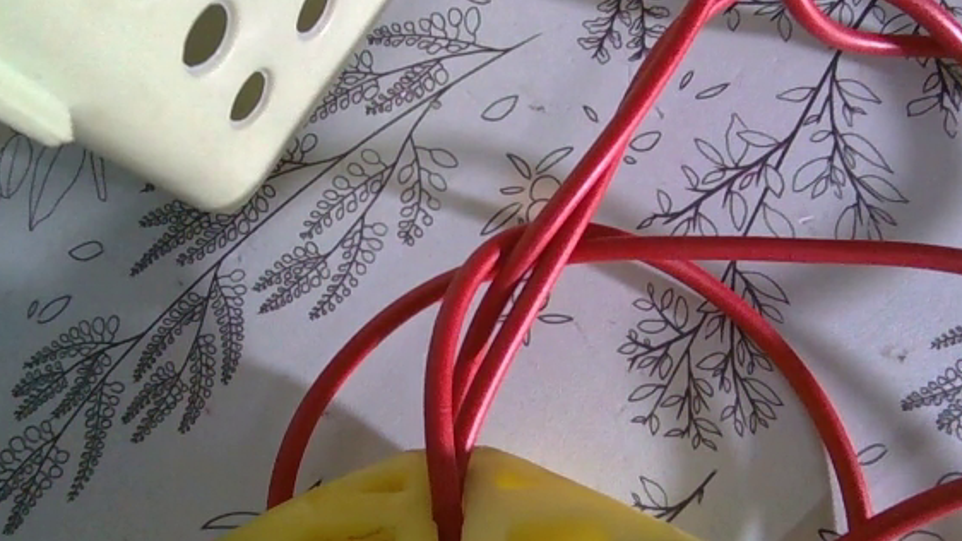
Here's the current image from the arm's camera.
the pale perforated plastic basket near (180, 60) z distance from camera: 2.5 inches.
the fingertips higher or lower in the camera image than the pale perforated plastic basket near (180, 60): Lower.
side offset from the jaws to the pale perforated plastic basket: 1.1 inches to the left.
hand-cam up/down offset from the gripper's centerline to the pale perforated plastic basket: 2.3 inches up.
